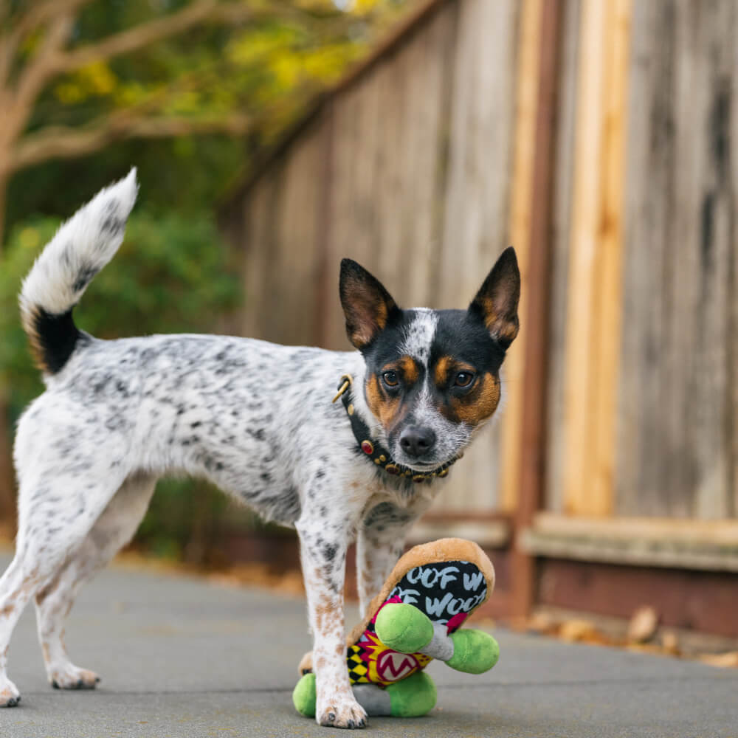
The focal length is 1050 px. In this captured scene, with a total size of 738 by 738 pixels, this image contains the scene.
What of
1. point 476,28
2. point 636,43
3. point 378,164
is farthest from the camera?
point 378,164

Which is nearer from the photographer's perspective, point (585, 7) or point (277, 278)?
point (585, 7)

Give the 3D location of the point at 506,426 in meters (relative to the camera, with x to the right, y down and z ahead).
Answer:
(0.75, 0.31, 5.74)

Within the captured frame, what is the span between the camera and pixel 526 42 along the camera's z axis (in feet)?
19.3

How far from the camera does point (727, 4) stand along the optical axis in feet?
14.5

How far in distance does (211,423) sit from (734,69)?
2632mm

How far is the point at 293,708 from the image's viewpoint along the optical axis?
3.21 meters

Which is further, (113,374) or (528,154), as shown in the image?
(528,154)

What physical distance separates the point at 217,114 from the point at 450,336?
31.5 ft

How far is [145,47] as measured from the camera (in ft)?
39.3

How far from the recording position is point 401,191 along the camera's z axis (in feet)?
23.7

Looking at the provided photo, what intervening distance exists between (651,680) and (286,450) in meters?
1.54

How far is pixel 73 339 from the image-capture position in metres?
3.61

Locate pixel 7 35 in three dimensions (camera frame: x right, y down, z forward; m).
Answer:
(-4.10, -3.77, 11.89)

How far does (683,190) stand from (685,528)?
4.83 ft

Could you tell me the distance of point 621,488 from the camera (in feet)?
16.2

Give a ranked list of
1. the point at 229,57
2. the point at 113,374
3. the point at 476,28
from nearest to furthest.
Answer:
the point at 113,374 → the point at 476,28 → the point at 229,57

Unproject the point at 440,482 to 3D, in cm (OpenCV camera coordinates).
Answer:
(22, 36, 330)

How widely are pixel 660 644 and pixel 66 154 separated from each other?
929cm

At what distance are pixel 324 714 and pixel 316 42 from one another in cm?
1005

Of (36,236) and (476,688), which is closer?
(476,688)

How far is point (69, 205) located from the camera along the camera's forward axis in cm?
1355

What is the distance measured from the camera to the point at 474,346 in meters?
3.10
